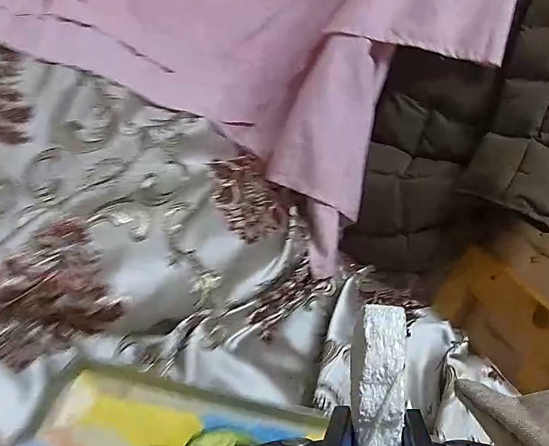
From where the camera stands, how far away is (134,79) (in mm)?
671

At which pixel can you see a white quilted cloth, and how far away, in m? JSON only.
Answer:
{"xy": [380, 409], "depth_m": 0.128}

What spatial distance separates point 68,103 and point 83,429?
0.404m

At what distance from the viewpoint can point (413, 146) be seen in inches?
29.64

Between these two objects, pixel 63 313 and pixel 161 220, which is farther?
pixel 161 220

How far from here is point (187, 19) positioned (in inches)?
34.06

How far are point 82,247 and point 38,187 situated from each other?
9.0 cm

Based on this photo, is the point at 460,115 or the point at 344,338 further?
the point at 460,115

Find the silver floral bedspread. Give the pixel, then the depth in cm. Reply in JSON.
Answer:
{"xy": [23, 206], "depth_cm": 48.1}

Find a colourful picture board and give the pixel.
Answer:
[128,437]

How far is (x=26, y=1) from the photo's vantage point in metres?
0.646

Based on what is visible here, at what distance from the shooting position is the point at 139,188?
549 millimetres

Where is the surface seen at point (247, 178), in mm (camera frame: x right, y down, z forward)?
(-35, -56, 656)

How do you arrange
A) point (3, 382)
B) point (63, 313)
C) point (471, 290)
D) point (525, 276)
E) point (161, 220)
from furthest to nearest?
point (471, 290) → point (525, 276) → point (161, 220) → point (63, 313) → point (3, 382)

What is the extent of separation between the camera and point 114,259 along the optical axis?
0.497m

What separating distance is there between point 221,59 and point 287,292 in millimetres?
473

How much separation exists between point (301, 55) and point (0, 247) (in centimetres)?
61.5

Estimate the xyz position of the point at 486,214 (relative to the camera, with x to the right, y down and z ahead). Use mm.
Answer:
(295, -16, 691)

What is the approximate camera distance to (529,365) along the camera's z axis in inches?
21.18

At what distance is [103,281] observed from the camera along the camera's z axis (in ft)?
1.569
